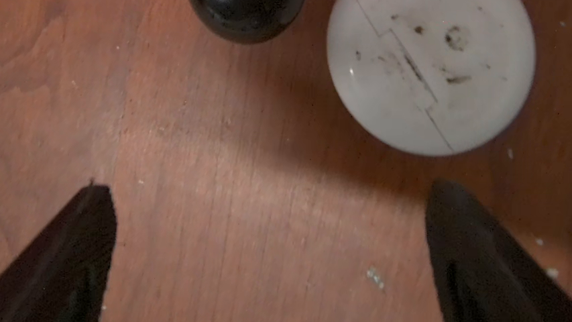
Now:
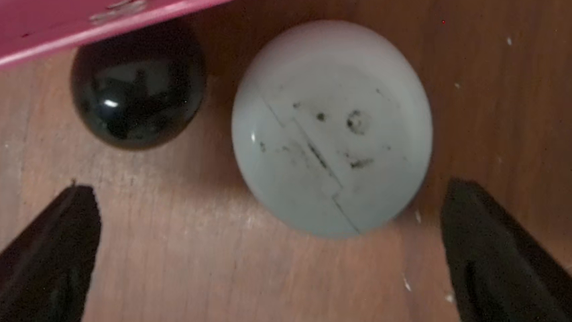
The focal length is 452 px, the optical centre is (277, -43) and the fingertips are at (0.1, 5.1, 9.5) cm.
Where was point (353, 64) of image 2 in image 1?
out of view
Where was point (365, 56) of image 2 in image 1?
out of view
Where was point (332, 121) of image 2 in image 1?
[430, 34]
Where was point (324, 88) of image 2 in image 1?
[424, 1]
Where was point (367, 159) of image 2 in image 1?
[465, 76]
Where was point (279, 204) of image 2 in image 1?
[371, 114]
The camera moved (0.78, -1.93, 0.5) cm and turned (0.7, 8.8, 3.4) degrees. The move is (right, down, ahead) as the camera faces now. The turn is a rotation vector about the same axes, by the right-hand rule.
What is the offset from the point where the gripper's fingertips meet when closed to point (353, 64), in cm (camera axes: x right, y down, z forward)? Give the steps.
In image 1: out of view, so can't triangulate
Estimated depth ≈ 10.7 cm
Right of the camera = (x − centre x) × depth / focal length = (353 − 277) × 10.7 / 452 = 1.8 cm
Down from the camera = (y − centre y) × depth / focal length = (64 − (-43)) × 10.7 / 452 = 2.5 cm
Offset = (right, down, depth) − fingertips = (1.8, 2.5, 10.7) − (0.1, 5.1, 9.5) = (1.7, -2.6, 1.2) cm
Would closing now pinch that exact spot? no
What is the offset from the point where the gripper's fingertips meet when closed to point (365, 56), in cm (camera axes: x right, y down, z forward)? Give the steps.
In image 1: out of view, so can't triangulate
Estimated depth ≈ 10.8 cm
Right of the camera ≈ 2.1 cm
Down from the camera ≈ 2.2 cm
Offset = (right, down, depth) − fingertips = (2.1, 2.2, 10.8) − (0.1, 5.1, 9.5) = (2.0, -2.9, 1.3) cm
Would closing now pinch that exact spot? no
